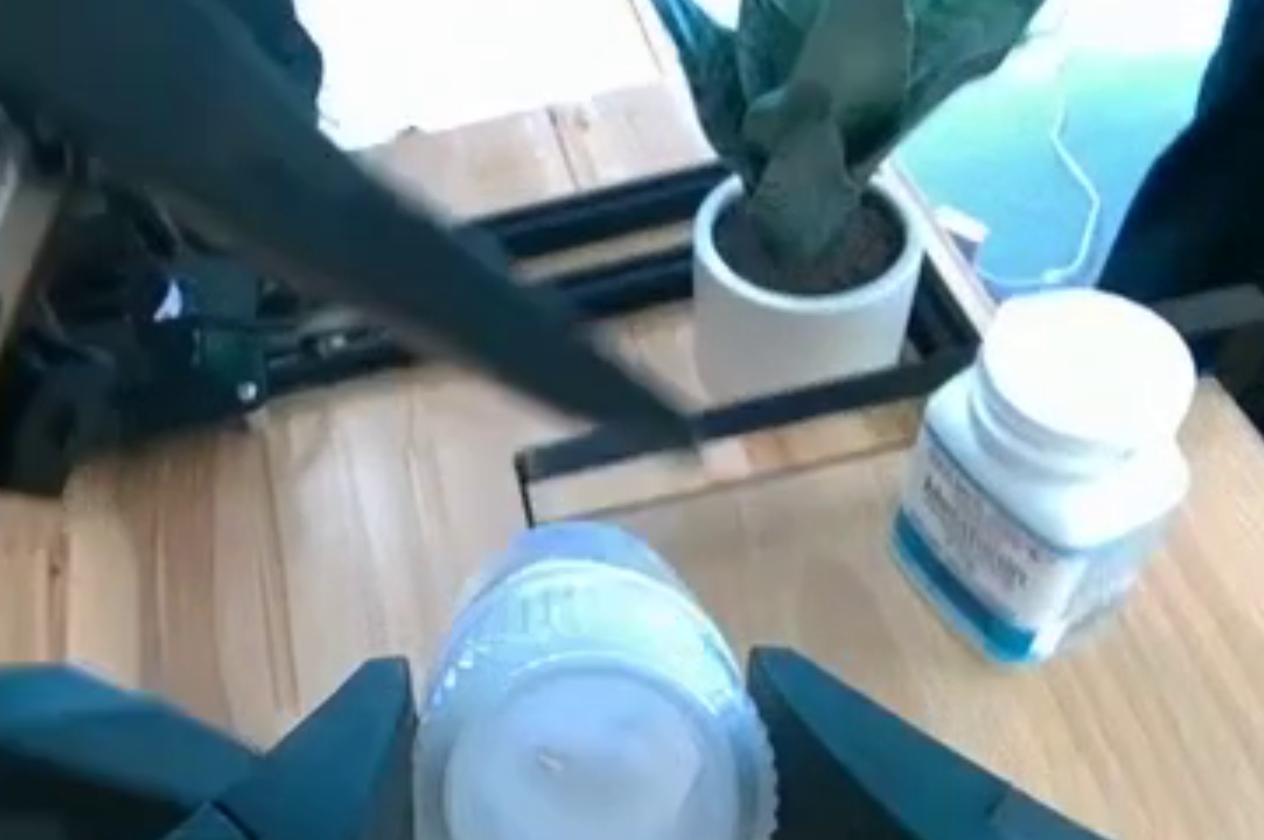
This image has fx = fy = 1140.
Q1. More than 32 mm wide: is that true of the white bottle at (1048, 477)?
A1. Yes

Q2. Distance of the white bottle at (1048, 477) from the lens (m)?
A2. Roughly 0.228 m

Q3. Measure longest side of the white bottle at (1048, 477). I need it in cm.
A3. Roughly 8.6 cm

